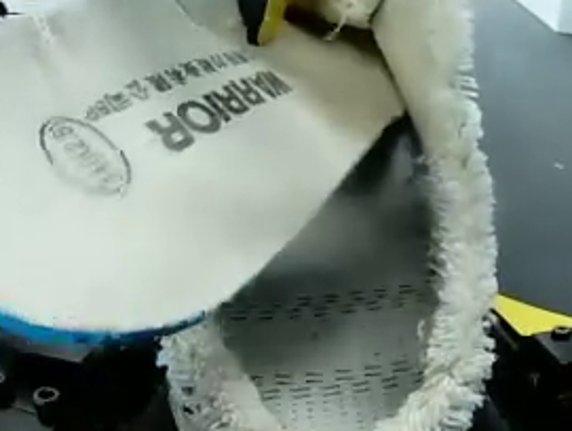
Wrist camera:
Operator: What's the camera depth reading for the spot at pixel (421, 336)? In centimeters, please.
Robot: 11.5
Operator: Is the camera more than 20 centimetres away from the spot at pixel (416, 9)? (yes/no)
Robot: No
Operator: distance from the spot at pixel (267, 394) to the spot at pixel (421, 336)? In centimeters, please.
Robot: 4.4
Operator: If you measured straight from the spot at pixel (442, 161) to the spot at pixel (357, 9) with a ruler, what would you get? In centimeters, please.
Robot: 6.0
Operator: Would the spot at pixel (357, 9) be more than 7.1 centimetres from the camera in this shot? (yes/no)
Robot: Yes
Operator: Please compare the spot at pixel (442, 161) and the spot at pixel (568, 20) and say which is nearer to the camera.
Robot: spot at pixel (442, 161)
